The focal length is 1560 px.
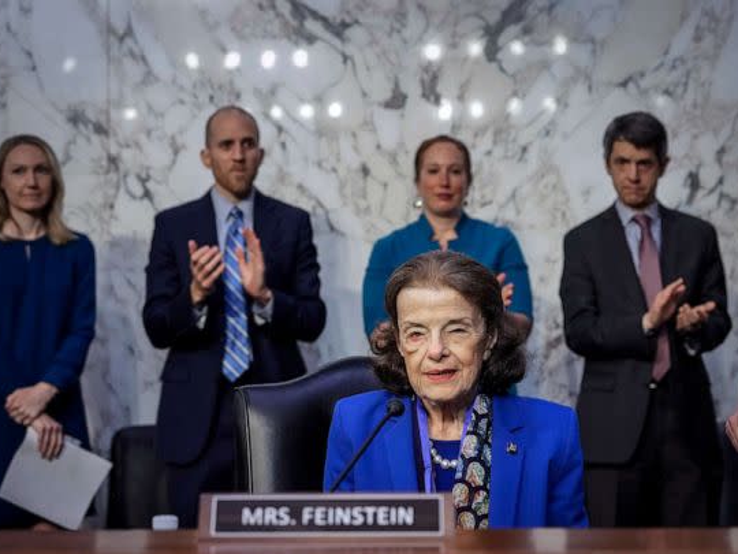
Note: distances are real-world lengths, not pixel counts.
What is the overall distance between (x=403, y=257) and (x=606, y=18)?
1814 mm

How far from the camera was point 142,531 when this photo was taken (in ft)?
8.20

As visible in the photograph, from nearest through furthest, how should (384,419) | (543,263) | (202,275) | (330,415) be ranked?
(384,419)
(330,415)
(202,275)
(543,263)

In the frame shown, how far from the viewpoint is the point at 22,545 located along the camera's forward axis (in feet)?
7.75

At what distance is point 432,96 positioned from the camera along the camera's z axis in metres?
6.80

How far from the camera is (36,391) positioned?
18.3ft

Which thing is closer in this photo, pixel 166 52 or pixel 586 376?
pixel 586 376

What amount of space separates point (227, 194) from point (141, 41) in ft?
4.74

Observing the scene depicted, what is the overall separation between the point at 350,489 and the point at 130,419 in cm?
365

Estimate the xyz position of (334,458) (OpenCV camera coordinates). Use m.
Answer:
(-0.07, 0.39, 3.31)

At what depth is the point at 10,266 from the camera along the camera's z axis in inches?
225

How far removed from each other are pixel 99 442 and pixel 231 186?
1.73 metres

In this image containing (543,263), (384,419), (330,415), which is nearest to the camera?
(384,419)

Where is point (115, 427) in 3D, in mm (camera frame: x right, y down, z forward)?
(-1102, 654, 6769)

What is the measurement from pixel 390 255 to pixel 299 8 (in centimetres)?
165

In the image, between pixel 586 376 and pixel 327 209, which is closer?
pixel 586 376

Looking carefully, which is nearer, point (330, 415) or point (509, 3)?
point (330, 415)

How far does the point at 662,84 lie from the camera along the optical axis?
675 centimetres

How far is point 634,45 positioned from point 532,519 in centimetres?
396

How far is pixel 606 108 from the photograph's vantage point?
266 inches

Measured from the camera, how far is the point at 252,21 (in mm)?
6803

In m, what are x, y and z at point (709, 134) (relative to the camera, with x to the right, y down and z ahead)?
(1.47, -0.61, 6.75)

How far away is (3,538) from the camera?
243cm
